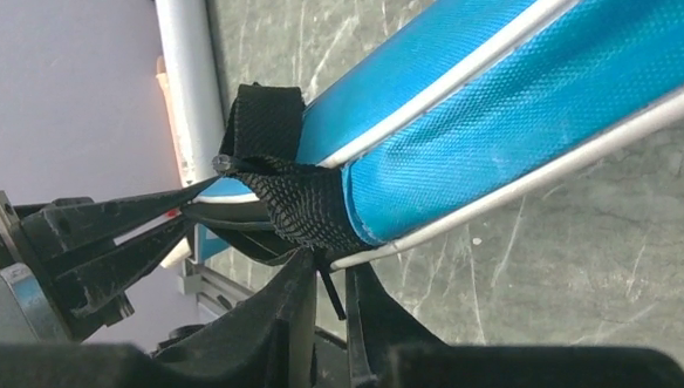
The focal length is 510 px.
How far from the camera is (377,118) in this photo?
0.356 feet

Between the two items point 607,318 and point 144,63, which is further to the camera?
point 144,63

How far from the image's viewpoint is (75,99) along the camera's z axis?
773mm

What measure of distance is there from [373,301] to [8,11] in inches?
32.63

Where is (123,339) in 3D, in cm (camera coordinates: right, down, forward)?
(-36.0, 23.9, 84.0)

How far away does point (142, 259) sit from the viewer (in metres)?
0.270

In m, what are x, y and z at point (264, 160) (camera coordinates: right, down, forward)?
(-0.020, -0.009, 0.134)

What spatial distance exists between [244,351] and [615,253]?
0.864ft

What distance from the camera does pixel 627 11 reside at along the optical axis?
2.81 inches

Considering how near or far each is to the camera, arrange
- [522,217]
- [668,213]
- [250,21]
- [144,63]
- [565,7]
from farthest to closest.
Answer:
[144,63]
[250,21]
[522,217]
[668,213]
[565,7]

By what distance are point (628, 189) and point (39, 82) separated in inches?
30.74

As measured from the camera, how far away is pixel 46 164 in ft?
2.485

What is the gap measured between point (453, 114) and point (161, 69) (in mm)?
810

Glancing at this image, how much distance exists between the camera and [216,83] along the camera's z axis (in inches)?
27.00

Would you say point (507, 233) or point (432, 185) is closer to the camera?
point (432, 185)

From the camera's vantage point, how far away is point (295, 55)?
1.708 ft

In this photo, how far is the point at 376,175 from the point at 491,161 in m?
0.026

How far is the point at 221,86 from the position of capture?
27.06 inches

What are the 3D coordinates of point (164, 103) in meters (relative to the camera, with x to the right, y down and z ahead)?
(-0.296, -0.151, 0.851)

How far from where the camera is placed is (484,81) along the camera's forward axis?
0.287 ft

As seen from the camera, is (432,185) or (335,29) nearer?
(432,185)

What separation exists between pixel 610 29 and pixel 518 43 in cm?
1.4

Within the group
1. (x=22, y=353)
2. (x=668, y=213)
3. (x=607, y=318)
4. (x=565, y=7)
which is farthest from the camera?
(x=607, y=318)
